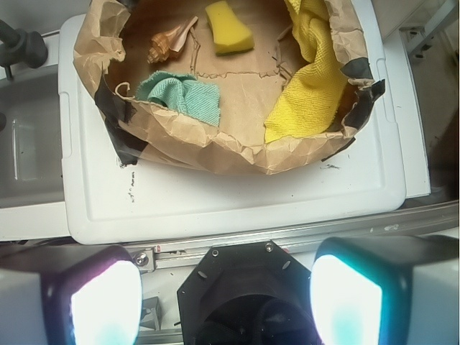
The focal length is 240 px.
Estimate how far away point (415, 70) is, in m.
0.281
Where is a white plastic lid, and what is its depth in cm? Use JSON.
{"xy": [215, 202], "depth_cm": 27.7}
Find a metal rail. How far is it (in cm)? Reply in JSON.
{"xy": [288, 241], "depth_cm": 27.4}
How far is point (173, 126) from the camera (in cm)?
17.3
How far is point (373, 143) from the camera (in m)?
0.279
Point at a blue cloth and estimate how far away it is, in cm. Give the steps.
Location: (183, 93)
Edge pixels: (144, 80), (218, 106)
Size in pixels = sqrt((218 - 144)^2 + (106 - 80)^2) = 78 px
Physical size ≈ 8.2 cm
Distance = focal length * physical size / size in pixels = 240 * 8.2 / 78 = 25.2 cm
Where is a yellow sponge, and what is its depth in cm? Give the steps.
Location: (228, 29)
Edge pixels: (212, 31), (243, 24)
Size in pixels = sqrt((243 - 212)^2 + (31 - 24)^2) = 32 px
Physical size ≈ 3.7 cm
Distance = focal length * physical size / size in pixels = 240 * 3.7 / 32 = 27.8 cm
